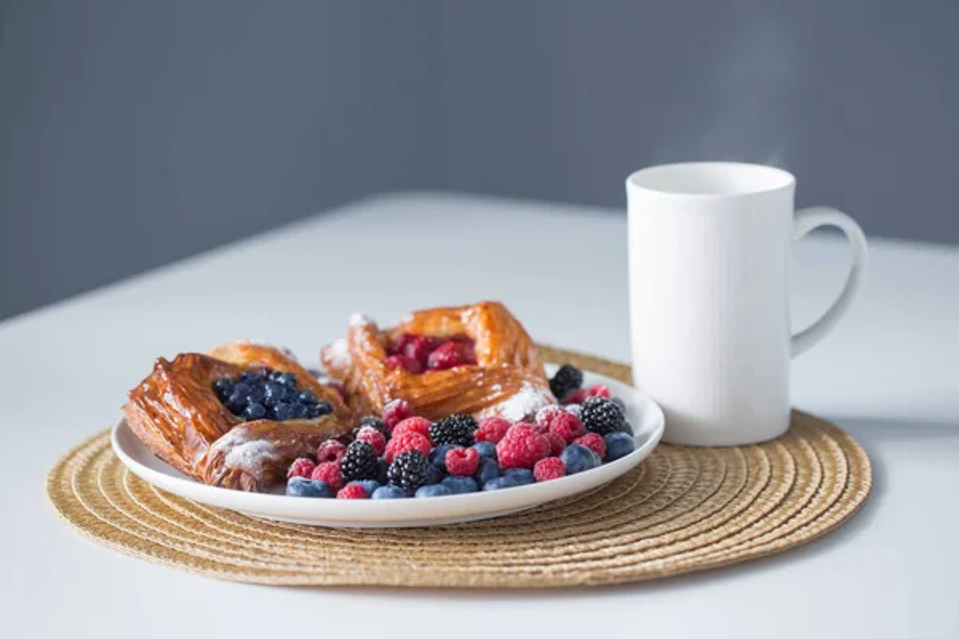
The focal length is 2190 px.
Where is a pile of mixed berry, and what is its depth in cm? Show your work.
Location: (469, 448)
Opposite edges: (290, 476), (628, 425)
Size in pixels = √((628 - 290)² + (476 - 425)²) = 342 px
True size ≈ 15.0 cm
Distance from the camera = focal length · true size / size in pixels = 2190 · 15.0 / 342 = 96.1 cm
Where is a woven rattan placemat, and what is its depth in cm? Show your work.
Location: (507, 547)
Opposite edges: (85, 534), (865, 496)
Size in pixels = √((865 - 85)² + (534 - 496)²) = 781 px
True size ≈ 33.6 cm
Distance from the camera = focal length · true size / size in pixels = 2190 · 33.6 / 781 = 94.2 cm
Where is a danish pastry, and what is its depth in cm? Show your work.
Location: (443, 365)
Opposite edges: (320, 357), (542, 368)
Size in pixels = √((542 - 320)² + (368 - 357)²) = 222 px
True size ≈ 10.9 cm
Distance from the camera = focal length · true size / size in pixels = 2190 · 10.9 / 222 = 107.5 cm
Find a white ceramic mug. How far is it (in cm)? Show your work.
Location: (720, 294)
Opposite edges: (720, 444), (723, 163)
Size in pixels = √((723 - 720)² + (444 - 163)²) = 281 px
True size ≈ 13.5 cm
Distance from the camera = focal length · true size / size in pixels = 2190 · 13.5 / 281 = 105.2 cm
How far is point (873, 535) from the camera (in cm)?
94.3
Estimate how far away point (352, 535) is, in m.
0.933
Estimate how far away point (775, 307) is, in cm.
105.0
